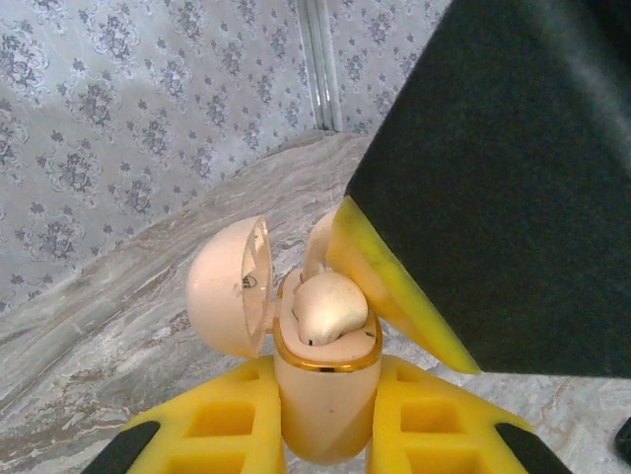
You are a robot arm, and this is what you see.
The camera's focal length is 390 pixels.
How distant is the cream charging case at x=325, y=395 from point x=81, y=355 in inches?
14.6 in.
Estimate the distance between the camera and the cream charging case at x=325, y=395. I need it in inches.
2.6 in.
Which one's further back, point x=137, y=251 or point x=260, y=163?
Point x=260, y=163.
